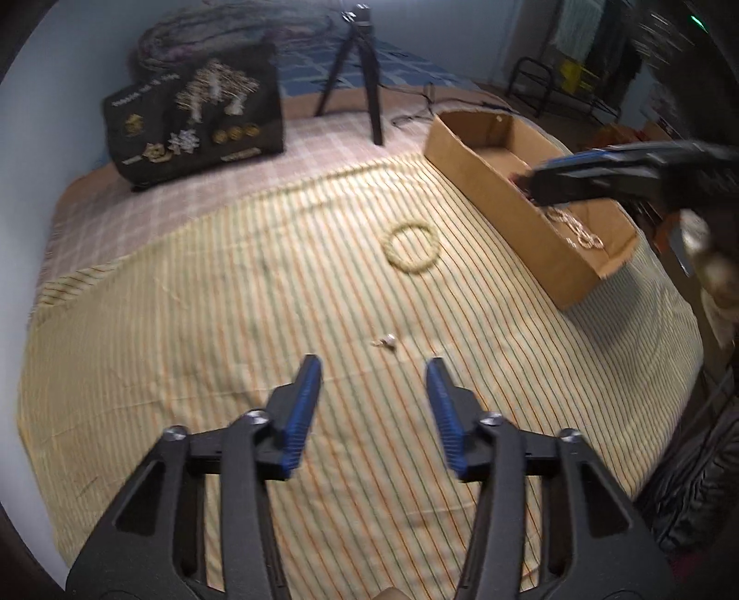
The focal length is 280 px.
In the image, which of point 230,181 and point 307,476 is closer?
point 307,476

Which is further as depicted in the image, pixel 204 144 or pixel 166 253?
pixel 204 144

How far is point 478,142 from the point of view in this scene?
35.3 centimetres

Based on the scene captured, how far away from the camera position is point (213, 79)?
0.216 meters

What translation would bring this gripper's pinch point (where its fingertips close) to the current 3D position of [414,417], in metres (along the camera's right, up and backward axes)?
(0.031, -0.052, -0.051)

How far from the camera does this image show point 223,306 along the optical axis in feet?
0.682

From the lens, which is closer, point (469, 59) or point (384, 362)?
point (384, 362)

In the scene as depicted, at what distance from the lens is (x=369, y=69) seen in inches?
11.23

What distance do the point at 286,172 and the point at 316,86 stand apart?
37.6 cm

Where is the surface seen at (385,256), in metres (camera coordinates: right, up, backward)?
(0.013, 0.031, -0.245)

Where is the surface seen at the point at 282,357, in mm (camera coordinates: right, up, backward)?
(-63, -47, -194)

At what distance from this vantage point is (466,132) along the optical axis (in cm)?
32.8

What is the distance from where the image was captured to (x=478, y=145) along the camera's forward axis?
35.6cm

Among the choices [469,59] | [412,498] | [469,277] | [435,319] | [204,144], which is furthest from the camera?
[469,59]

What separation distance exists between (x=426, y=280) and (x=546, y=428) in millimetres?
163

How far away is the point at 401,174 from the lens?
30.4 centimetres

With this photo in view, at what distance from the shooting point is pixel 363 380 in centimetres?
19.2

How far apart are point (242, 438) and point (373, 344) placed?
0.484 ft

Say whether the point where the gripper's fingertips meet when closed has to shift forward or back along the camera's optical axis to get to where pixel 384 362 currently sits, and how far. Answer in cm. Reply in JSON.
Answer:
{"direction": "forward", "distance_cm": 6.9}

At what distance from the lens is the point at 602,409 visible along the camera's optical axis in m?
0.184

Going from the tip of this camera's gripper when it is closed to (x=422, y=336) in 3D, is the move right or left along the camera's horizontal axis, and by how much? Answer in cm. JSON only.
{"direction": "right", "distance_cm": 4.0}

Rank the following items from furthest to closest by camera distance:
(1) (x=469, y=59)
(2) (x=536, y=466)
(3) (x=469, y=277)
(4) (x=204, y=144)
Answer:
(1) (x=469, y=59), (4) (x=204, y=144), (3) (x=469, y=277), (2) (x=536, y=466)

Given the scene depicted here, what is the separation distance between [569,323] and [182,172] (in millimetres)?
472

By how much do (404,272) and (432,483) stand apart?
16.8 cm

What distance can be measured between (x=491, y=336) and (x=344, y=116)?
1.259 feet

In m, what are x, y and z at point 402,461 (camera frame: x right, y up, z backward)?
(0.021, -0.114, -0.166)

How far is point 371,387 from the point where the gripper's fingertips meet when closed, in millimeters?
67
